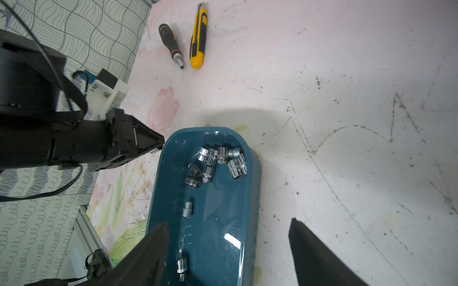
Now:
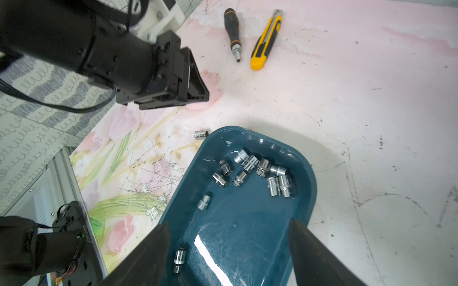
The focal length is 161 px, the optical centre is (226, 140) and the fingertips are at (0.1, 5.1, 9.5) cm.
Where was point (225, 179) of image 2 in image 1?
[198, 179]
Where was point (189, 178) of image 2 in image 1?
[160, 192]
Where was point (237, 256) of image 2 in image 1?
[224, 246]
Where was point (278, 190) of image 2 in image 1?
[238, 170]
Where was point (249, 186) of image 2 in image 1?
[217, 177]
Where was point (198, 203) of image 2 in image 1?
[182, 211]
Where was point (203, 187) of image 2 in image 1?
[182, 195]
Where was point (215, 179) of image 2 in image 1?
[187, 183]
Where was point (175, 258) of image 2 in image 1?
[177, 268]
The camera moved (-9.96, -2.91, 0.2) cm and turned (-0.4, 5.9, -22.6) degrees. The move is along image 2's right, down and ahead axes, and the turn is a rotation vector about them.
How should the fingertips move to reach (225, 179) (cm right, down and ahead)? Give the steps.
Match in image 1: (198, 179)
Lens distortion: small
With the camera's turn undone = (198, 179) rotated by (0.4, -5.9, 22.6) degrees = (168, 162)
Parallax in x = 168 - 225 = -57 px
Pixels from centre = 168 - 226 = -58 px
Depth = (focal length * move right - pixels from centre * move ahead) / parallax = (161 * (-9.96) - (-58) * 0.2) / (-57) = (-1603.56 - (-11.6)) / (-57) = -1591.96 / (-57) = 27.9 cm
Right of the camera ≈ -0.1 cm
Down from the camera ≈ 6.3 cm
Offset = (right, down, depth) - fingertips = (-0.1, 6.3, 27.9) - (0.1, 5.1, 9.5) = (-0.2, 1.2, 18.4) cm
If I closed now, would that point be between the fingertips? no
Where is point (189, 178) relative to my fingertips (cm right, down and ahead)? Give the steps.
Match in image 1: (160, 192)
Lens distortion: small
With the camera's turn undone = (160, 192) rotated by (0.4, -5.9, 22.6) degrees = (124, 159)
Parallax in x = 124 - 189 = -65 px
Pixels from centre = 124 - 226 = -102 px
Depth = (focal length * move right - pixels from centre * move ahead) / parallax = (161 * (-9.96) - (-102) * 0.2) / (-65) = (-1603.56 - (-20.4)) / (-65) = -1583.16 / (-65) = 24.4 cm
Right of the camera ≈ -5.6 cm
Down from the camera ≈ 5.5 cm
Offset = (right, down, depth) - fingertips = (-5.6, 5.5, 24.4) - (0.1, 5.1, 9.5) = (-5.7, 0.4, 14.9) cm
If I closed now, would that point be between the fingertips? no
